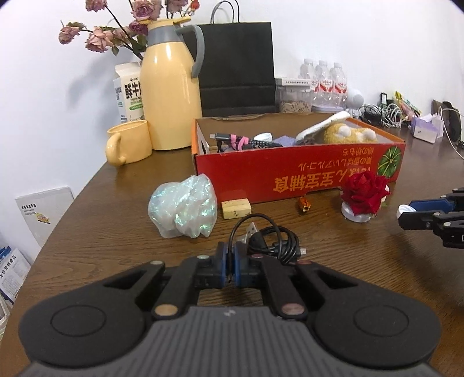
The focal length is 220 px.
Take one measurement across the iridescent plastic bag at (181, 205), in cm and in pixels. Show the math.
Actual span ~ 5.1 cm
Opposite edges: (178, 182), (186, 235)
Span in pixels = sqrt((186 - 178)**2 + (235 - 182)**2) = 54 px
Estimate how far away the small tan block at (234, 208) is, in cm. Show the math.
Actual span ~ 3.1 cm
Opposite edges: (222, 210), (250, 206)
Span in pixels = sqrt((250 - 222)**2 + (210 - 206)**2) = 28 px
Depth = focal length * actual span / span in pixels = 220 * 3.1 / 28 = 24.4 cm
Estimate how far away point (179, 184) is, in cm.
20.4
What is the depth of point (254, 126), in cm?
43.7
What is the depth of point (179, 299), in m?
0.06
